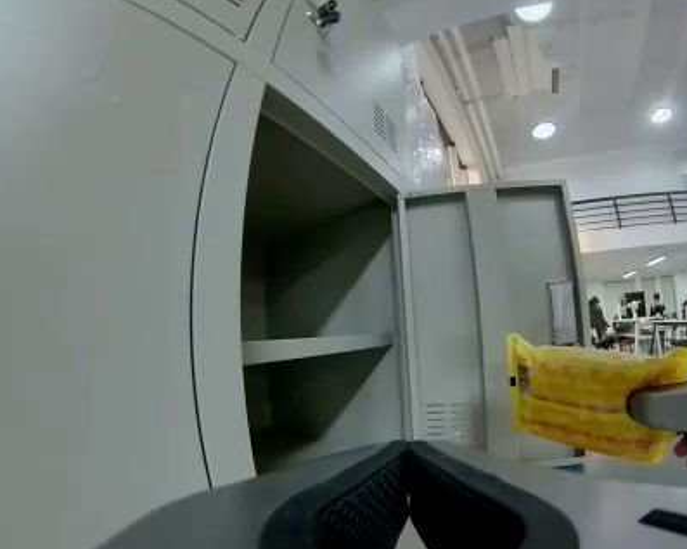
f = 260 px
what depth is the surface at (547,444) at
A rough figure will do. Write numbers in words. twenty-three centimetres
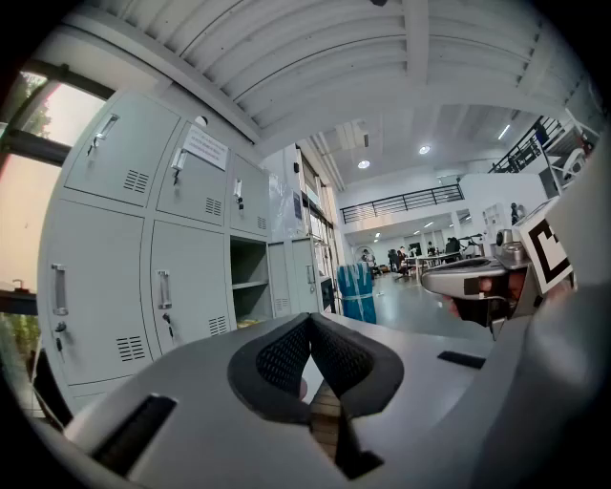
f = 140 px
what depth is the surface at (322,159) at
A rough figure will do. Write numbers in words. four hundred ninety-nine centimetres
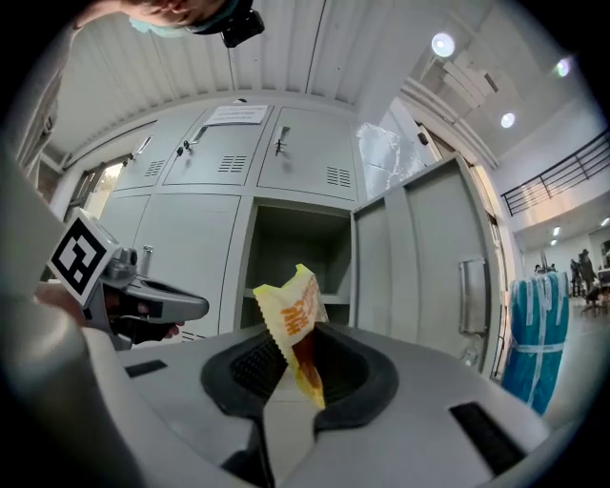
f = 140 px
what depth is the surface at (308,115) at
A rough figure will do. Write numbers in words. forty-two centimetres
